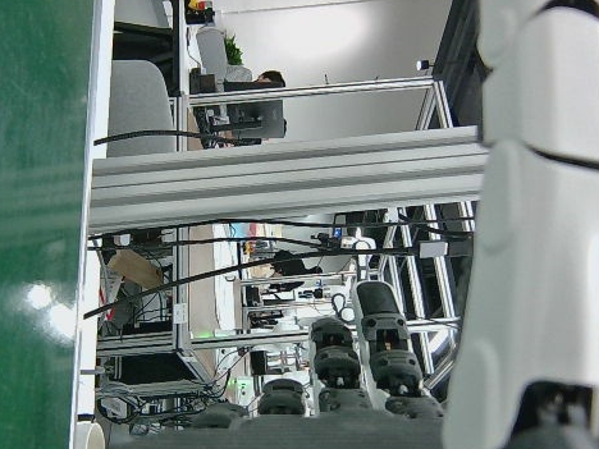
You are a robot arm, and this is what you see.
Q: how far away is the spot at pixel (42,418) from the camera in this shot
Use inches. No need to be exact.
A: 10 inches.
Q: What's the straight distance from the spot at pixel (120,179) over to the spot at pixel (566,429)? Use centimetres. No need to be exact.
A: 49 centimetres.
